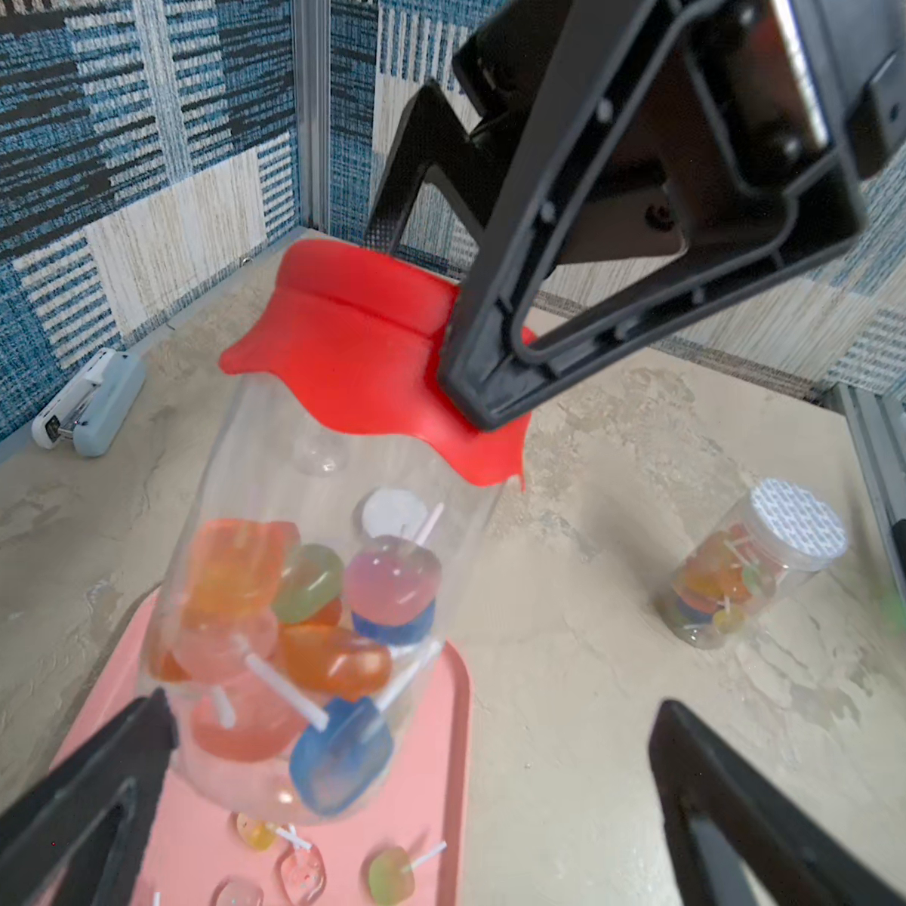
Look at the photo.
Question: Is the white cap seen at column 800, row 520 supposed to come closer to the camera or go farther from the camera to get to the red lid?
Answer: closer

Question: Relative to the pink tray seen at column 196, row 854, tell me if the red lid is right or left in the image.
Answer: right

Question: Assuming the stapler stays put, should the pink tray seen at column 196, row 854 be carried down or up in the picture to reach it?
Answer: up

Question: Moving the pink tray seen at column 196, row 854 so it sits at the red lid: farther from the camera, or closer to the camera?
Answer: closer

Question: Which horizontal side of the robot's hand does the white cap seen at column 800, row 520 occupy in the photo?
Answer: right

Question: The stapler left of the jaws? Reply YES or NO.
Answer: YES

